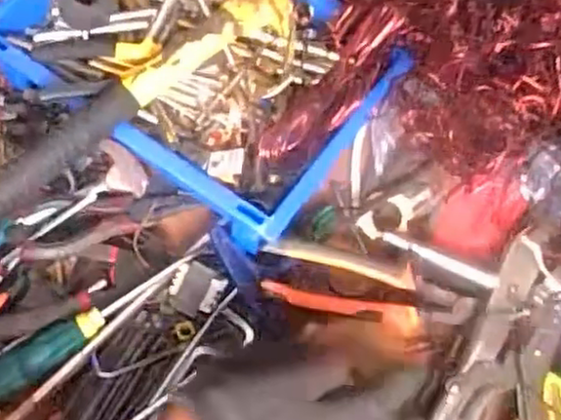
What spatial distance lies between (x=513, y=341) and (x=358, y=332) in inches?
4.72

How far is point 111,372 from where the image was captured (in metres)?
0.545

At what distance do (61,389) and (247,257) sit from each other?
0.603 ft

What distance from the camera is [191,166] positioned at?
526 millimetres

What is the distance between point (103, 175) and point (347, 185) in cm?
21.8

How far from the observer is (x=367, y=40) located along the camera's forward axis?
52.6cm

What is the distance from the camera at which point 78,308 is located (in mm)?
543

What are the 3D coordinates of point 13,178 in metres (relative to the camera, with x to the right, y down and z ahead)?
(-0.202, -0.024, 0.501)

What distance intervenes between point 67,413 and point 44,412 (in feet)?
0.061

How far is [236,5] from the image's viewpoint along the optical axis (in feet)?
1.781

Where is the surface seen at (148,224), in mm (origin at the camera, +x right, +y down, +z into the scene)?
(-115, 12, 584)

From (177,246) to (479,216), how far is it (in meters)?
0.259

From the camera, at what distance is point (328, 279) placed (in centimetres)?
59.8

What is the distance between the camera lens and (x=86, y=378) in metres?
0.544

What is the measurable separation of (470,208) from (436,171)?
0.138 ft

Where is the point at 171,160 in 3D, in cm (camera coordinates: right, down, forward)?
(-8.6, -3.9, 52.8)

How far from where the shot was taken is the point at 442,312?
1.928ft

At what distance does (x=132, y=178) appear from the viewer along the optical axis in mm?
582
